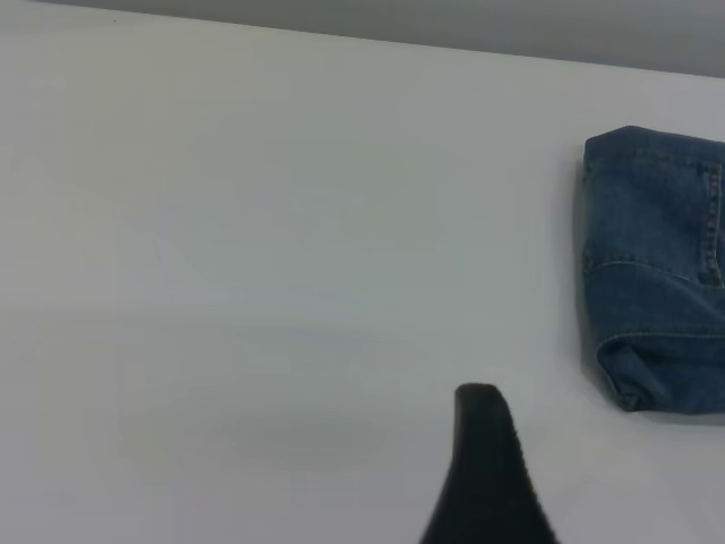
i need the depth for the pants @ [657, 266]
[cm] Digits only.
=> 49.2
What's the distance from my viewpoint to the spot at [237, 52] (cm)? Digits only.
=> 60.9
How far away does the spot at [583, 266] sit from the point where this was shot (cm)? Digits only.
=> 50.0
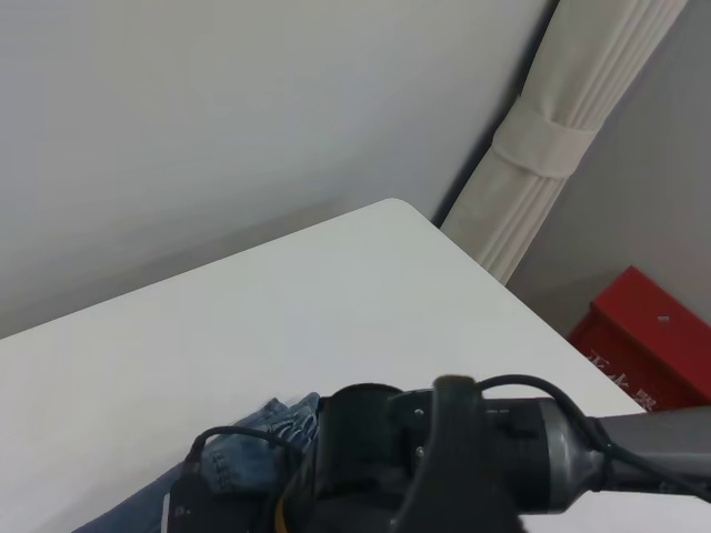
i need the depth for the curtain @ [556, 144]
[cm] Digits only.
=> 125.9
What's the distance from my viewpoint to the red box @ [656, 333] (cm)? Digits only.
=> 144.2
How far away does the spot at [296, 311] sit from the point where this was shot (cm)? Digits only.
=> 79.1
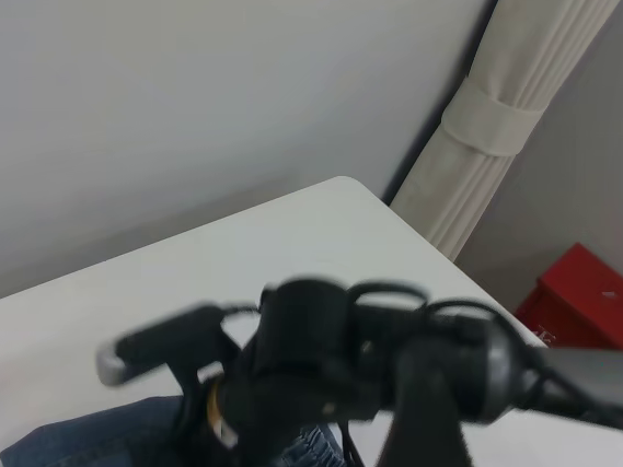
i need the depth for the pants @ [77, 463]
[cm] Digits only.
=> 52.5
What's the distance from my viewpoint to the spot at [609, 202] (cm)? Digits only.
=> 148.5
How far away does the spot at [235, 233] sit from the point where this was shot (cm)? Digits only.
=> 85.6
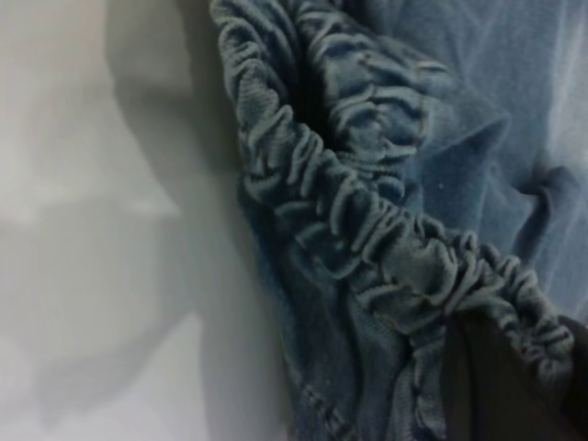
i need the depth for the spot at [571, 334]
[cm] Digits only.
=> 11.1
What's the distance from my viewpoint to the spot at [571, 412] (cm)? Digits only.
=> 9.9
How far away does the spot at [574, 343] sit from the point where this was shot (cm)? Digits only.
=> 10.8
